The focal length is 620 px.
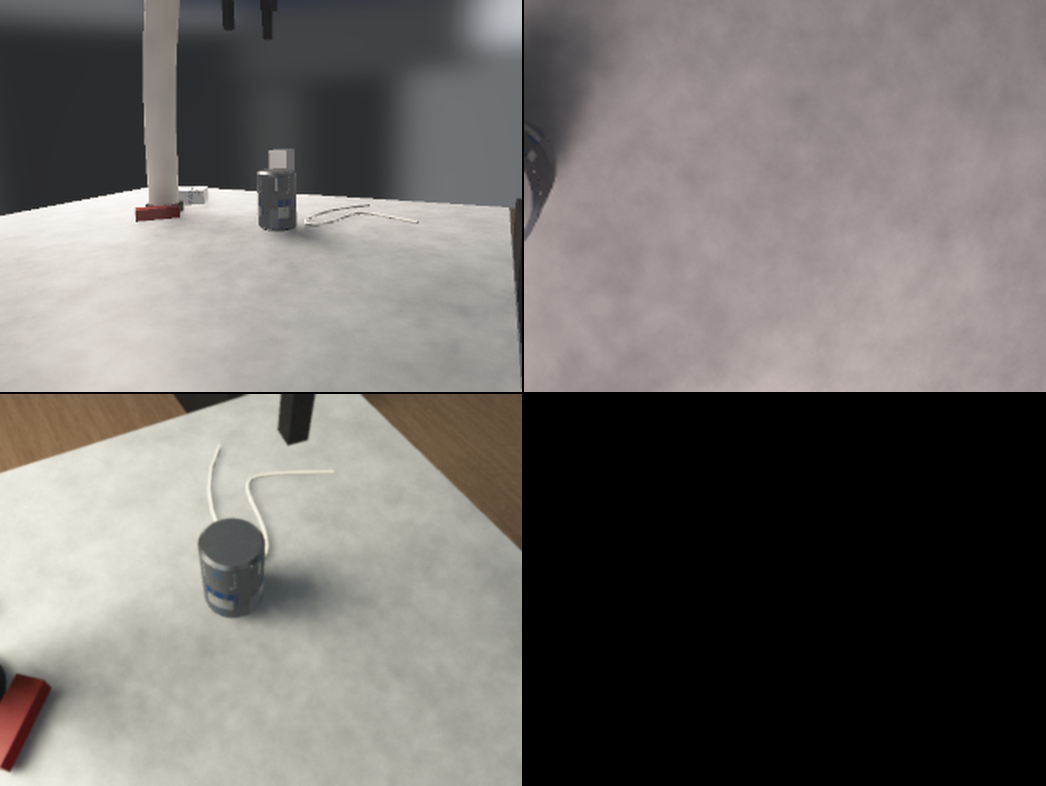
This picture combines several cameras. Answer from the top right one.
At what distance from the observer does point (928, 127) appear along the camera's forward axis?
1.591 feet

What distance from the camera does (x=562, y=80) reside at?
40.4 centimetres

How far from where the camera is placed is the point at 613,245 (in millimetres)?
438

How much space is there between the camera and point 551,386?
0.448 meters
